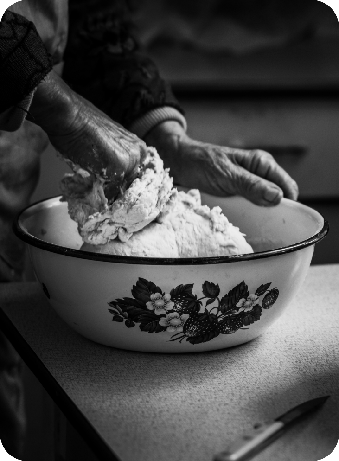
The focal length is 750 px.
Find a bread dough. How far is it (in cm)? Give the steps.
Pixel: (149, 217)
Edge pixels: (63, 197), (249, 245)
Size in pixels = √((249 − 63)² + (245 − 197)²) = 192 px
Actual size ≈ 20.8 cm
Distance = focal length × actual size / size in pixels = 750 × 20.8 / 192 = 81.2 cm
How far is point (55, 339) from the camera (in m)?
0.783
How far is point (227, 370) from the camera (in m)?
0.724
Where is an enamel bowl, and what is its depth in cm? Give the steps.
Pixel: (173, 282)
Edge pixels: (41, 284), (305, 273)
Size in pixels = √((305 − 41)² + (284 − 273)²) = 264 px
Actual size ≈ 25.7 cm
Distance = focal length × actual size / size in pixels = 750 × 25.7 / 264 = 73.0 cm
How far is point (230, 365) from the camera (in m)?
0.735
